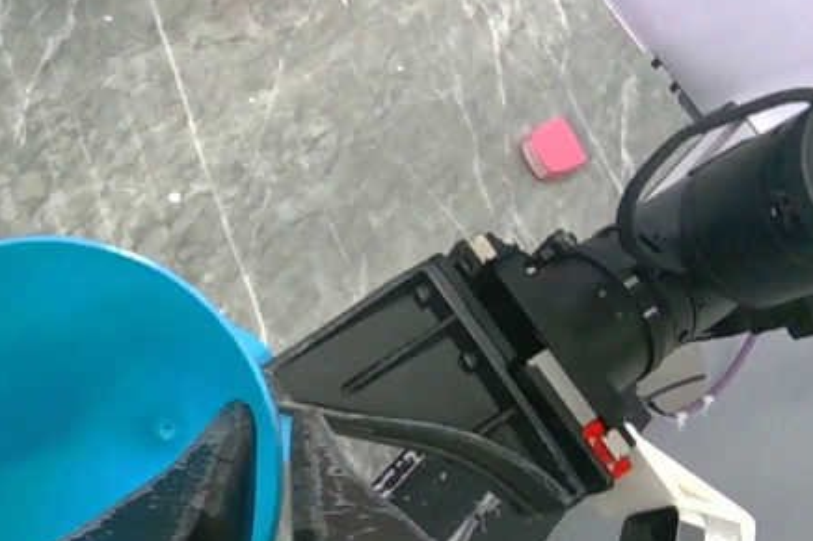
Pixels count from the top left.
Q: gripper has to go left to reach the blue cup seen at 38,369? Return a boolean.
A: True
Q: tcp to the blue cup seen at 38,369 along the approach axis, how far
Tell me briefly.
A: Approx. 28 mm.
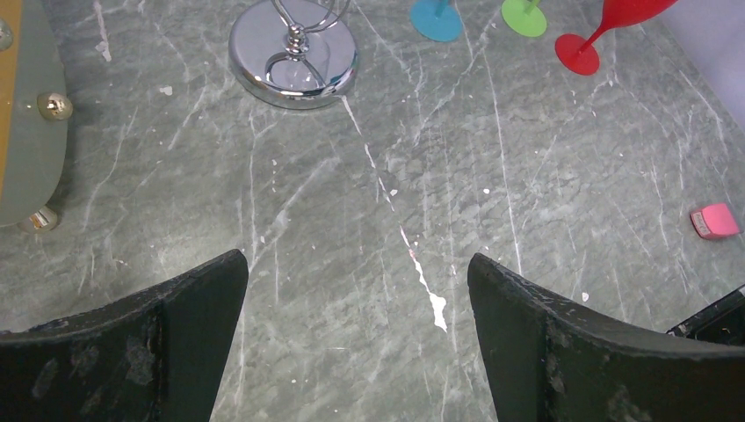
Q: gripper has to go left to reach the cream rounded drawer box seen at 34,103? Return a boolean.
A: True
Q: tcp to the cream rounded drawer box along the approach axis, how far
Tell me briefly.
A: Approx. 163 mm.
